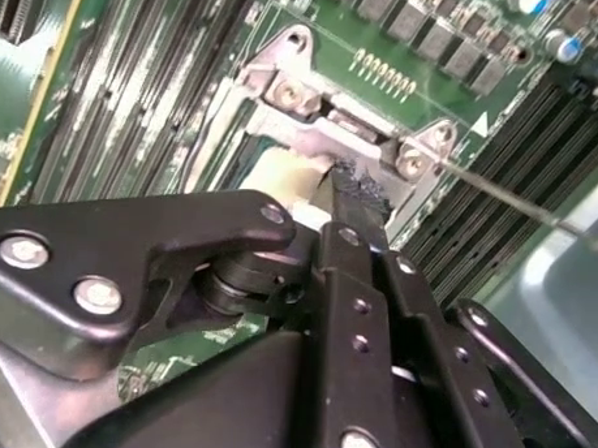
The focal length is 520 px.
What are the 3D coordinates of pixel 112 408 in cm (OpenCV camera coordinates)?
(-2.5, 2.5, 6.9)

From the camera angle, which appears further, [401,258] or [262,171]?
[262,171]

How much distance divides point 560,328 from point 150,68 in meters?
0.16

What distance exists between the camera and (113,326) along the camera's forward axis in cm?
6.7

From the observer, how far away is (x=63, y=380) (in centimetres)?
6.9

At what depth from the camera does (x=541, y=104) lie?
0.16m

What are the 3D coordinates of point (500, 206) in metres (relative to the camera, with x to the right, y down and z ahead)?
(0.072, -0.006, 0.183)

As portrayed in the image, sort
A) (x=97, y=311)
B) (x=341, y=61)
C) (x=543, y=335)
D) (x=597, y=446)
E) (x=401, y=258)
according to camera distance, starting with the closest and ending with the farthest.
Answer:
1. (x=97, y=311)
2. (x=597, y=446)
3. (x=401, y=258)
4. (x=341, y=61)
5. (x=543, y=335)

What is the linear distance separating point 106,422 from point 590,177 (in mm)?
179

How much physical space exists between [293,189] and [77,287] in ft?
0.34

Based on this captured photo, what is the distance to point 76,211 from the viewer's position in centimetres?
8.3

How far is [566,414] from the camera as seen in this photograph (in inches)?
3.78

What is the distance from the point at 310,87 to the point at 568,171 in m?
0.10

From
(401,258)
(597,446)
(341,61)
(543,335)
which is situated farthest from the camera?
(543,335)

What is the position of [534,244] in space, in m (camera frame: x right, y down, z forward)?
(0.089, 0.008, 0.194)

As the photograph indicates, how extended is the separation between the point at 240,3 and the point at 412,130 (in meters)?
0.07

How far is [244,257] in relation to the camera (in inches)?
4.12

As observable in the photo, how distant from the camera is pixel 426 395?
87 millimetres

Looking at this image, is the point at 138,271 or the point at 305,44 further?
the point at 305,44

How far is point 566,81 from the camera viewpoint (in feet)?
0.49

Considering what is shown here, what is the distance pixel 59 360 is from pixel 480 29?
140 millimetres

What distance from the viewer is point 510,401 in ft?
0.34

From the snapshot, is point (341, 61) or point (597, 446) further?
point (341, 61)
